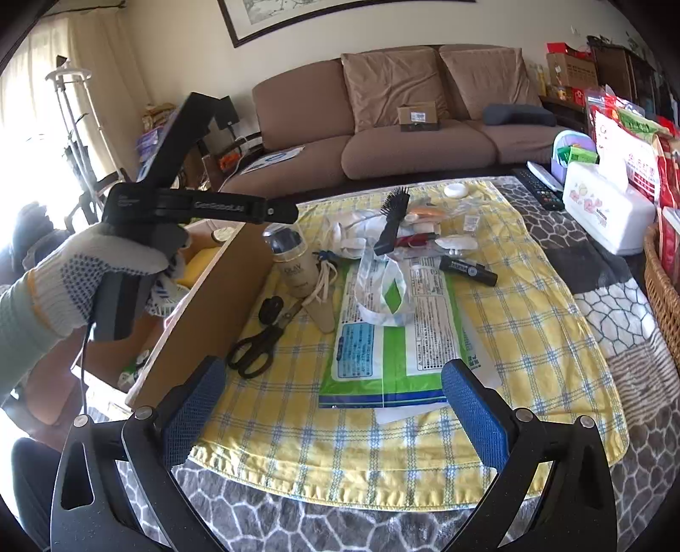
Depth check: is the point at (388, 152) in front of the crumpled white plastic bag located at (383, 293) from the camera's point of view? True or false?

false

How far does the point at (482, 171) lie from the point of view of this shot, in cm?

It's 85.1 cm away.

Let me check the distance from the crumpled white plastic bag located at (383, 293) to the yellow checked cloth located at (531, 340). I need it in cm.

About 16.8 cm, straight-line.

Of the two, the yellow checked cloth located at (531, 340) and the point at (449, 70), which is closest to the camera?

the yellow checked cloth located at (531, 340)

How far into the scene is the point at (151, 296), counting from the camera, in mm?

Somewhere near 191 mm.

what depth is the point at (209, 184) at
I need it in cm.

I'd estimate 120.6 cm.

